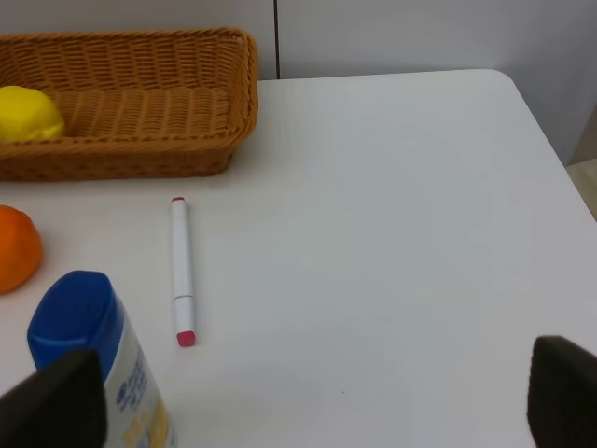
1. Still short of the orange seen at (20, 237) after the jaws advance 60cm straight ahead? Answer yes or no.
No.
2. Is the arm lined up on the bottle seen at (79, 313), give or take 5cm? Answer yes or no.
No.
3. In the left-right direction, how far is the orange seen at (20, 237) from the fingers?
20.7cm to the left.
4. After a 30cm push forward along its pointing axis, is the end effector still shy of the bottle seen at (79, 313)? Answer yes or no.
No.
